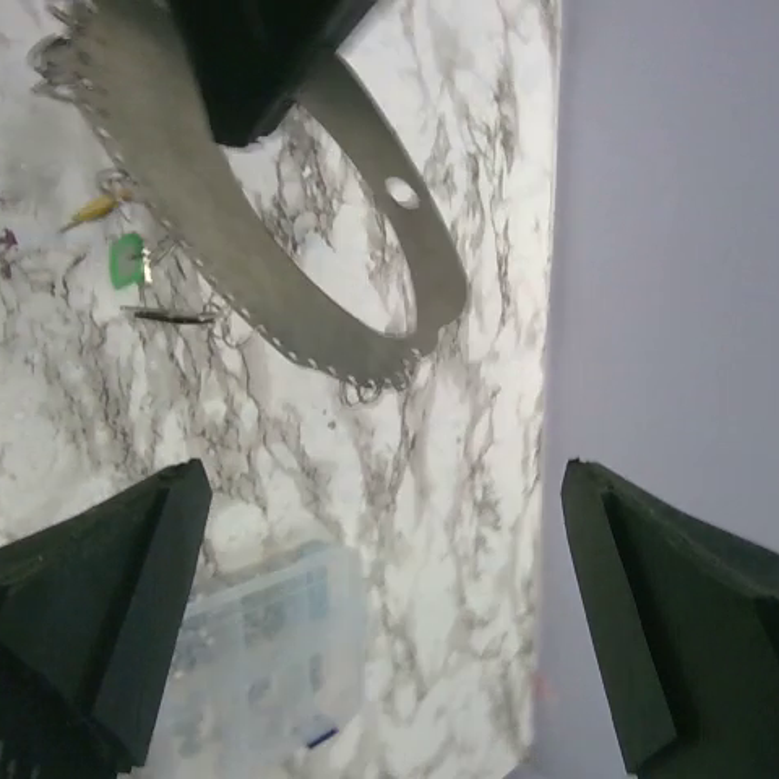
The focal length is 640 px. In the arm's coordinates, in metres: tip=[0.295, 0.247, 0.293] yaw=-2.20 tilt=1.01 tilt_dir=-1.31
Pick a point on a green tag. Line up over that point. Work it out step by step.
Green tag: pixel (129, 250)
Going straight down, the gripper lands at: (40, 381)
Offset right in the image ~ 0.052 m
Offset up in the image ~ 0.071 m
Image right, in the arm's axes = (cos(yaw), sin(yaw)) = (cos(-2.20), sin(-2.20)) = (-0.589, -0.808)
Image up, in the arm's axes = (-sin(yaw), cos(yaw)) = (0.808, -0.589)
Move = offset right * image right + offset up * image up = 0.052 * (-0.589, -0.808) + 0.071 * (0.808, -0.589) = (0.027, -0.084) m
Goal = tip + move = (0.295, 0.247) + (0.027, -0.084) = (0.322, 0.163) m
Length of the move = sqrt(0.027**2 + (-0.084)**2) = 0.088 m
Already lined up (within 0.02 m)? 0.088 >= 0.02, so no
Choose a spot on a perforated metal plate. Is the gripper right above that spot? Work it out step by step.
Perforated metal plate: pixel (117, 64)
Going straight down, the gripper lands at: (40, 381)
Offset right in the image ~ -0.014 m (measured parallel to the ground, though from here the point appears right of the landing spot)
Offset up in the image ~ 0.115 m
Image right, in the arm's axes = (cos(yaw), sin(yaw)) = (cos(-2.20), sin(-2.20)) = (-0.589, -0.808)
Image up, in the arm's axes = (-sin(yaw), cos(yaw)) = (0.808, -0.589)
Move = offset right * image right + offset up * image up = -0.014 * (-0.589, -0.808) + 0.115 * (0.808, -0.589) = (0.101, -0.056) m
Goal = tip + move = (0.295, 0.247) + (0.101, -0.056) = (0.396, 0.191) m
Length of the move = sqrt(0.101**2 + (-0.056)**2) = 0.115 m
Lined up (within 0.02 m)? 0.115 >= 0.02, so no
